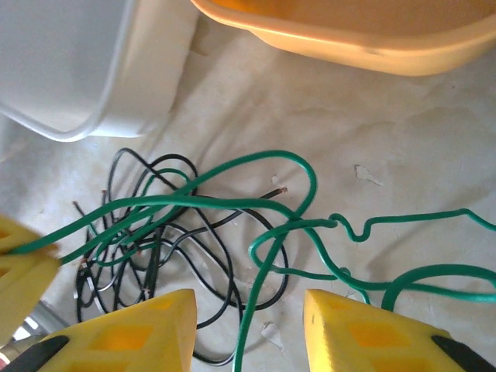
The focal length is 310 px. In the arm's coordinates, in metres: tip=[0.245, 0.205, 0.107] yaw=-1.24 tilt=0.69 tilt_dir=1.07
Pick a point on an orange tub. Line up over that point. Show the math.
Orange tub: at (439, 39)
Going straight down, the gripper lands at: (328, 254)
Offset right in the image ~ 0.054 m
Offset up in the image ~ 0.082 m
Image right, in the arm's axes = (cos(yaw), sin(yaw)) = (cos(-1.24), sin(-1.24)) = (0.325, -0.946)
Image up, in the arm's axes = (-sin(yaw), cos(yaw)) = (0.946, 0.325)
Move = offset right * image right + offset up * image up = 0.054 * (0.325, -0.946) + 0.082 * (0.946, 0.325) = (0.095, -0.024) m
New position = tip + move = (0.245, 0.205) + (0.095, -0.024) = (0.340, 0.181) m
Length of the move = sqrt(0.095**2 + (-0.024)**2) = 0.098 m
Lined up already (within 0.02 m)? 0.098 >= 0.02, so no
